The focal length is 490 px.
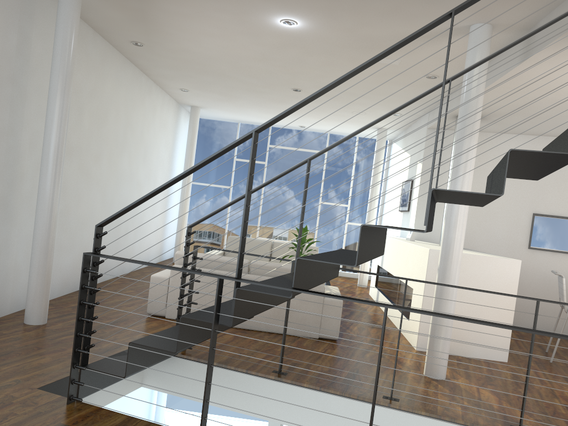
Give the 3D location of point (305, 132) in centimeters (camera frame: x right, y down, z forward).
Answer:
(37, -160, 845)

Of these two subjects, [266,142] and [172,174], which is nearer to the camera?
[172,174]

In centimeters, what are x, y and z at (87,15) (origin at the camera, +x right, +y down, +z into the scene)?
(-162, -173, 405)

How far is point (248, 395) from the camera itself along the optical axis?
3.04 metres

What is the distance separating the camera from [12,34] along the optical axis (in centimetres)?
326

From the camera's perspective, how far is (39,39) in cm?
358

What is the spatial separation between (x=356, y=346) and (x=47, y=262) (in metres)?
2.39

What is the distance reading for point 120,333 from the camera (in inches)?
138

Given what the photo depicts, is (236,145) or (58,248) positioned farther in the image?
(58,248)

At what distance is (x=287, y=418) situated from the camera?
9.73 ft

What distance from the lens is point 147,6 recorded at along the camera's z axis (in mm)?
3689

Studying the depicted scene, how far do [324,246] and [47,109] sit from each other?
225 inches

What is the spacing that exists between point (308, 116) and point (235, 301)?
546 cm

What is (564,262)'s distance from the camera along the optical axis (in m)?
5.48

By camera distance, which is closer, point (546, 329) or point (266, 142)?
point (546, 329)

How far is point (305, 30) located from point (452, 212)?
178 cm

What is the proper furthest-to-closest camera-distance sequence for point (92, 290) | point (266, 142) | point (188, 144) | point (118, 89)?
point (266, 142) → point (188, 144) → point (118, 89) → point (92, 290)

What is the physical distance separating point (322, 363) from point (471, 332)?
1429 millimetres

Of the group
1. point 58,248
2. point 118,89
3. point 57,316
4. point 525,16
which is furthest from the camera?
point 118,89

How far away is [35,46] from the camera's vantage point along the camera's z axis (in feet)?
11.6

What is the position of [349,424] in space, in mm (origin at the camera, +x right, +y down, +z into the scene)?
(381, 1151, 2847)

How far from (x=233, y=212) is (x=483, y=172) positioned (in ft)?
14.0

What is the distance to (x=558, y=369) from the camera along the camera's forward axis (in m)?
4.01
